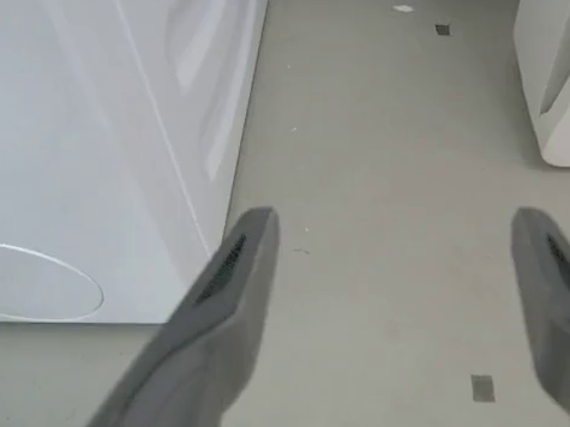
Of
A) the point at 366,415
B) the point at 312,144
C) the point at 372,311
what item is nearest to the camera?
the point at 366,415

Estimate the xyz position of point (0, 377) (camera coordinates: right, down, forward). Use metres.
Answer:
(-0.212, 0.123, 0.488)

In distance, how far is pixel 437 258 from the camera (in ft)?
1.667

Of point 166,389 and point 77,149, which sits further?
point 77,149

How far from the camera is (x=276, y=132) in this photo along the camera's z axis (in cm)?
62.4

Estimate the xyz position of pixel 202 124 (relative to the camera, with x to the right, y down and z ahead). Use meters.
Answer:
(-0.060, -0.068, 0.457)

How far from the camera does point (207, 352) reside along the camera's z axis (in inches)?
3.26

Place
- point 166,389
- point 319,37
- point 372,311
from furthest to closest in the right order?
point 319,37, point 372,311, point 166,389

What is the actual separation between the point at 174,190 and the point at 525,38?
40.2cm

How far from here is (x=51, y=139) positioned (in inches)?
11.88

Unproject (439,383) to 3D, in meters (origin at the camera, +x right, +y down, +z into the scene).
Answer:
(0.117, 0.129, 0.442)

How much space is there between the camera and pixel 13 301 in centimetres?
44.9

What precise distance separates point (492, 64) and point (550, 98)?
158mm

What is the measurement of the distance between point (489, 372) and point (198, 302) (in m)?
0.404

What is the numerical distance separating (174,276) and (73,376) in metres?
0.141

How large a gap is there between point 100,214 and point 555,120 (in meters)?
0.377

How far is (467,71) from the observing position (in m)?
0.651

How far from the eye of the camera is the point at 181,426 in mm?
74

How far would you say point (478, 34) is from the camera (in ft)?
2.263

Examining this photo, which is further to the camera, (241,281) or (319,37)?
(319,37)

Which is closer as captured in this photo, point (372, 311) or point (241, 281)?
point (241, 281)

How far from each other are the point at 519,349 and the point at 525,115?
0.888 feet

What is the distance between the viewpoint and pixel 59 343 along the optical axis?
499 mm
